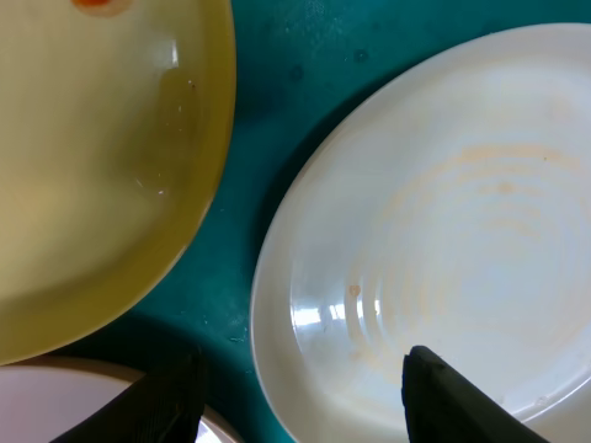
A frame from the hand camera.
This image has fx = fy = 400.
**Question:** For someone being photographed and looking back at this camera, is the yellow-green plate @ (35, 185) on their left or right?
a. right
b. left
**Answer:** a.

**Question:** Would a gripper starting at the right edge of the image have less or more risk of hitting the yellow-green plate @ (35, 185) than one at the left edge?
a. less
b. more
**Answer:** a.

